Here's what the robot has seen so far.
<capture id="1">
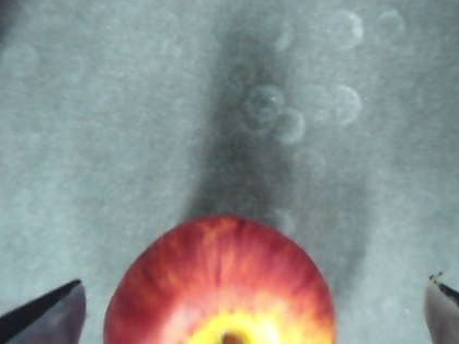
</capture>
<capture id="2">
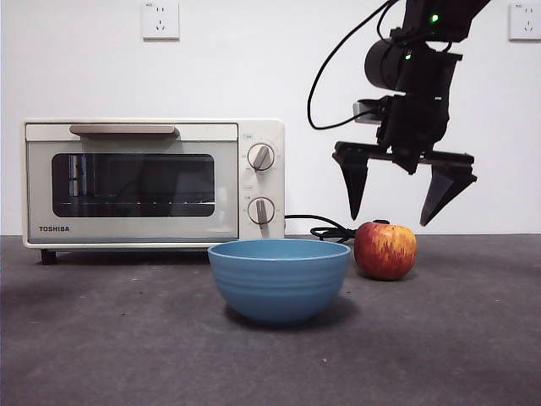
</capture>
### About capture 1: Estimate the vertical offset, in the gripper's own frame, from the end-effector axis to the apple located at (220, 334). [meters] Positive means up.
-0.015

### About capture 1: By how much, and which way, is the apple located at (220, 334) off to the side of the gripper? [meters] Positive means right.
-0.012

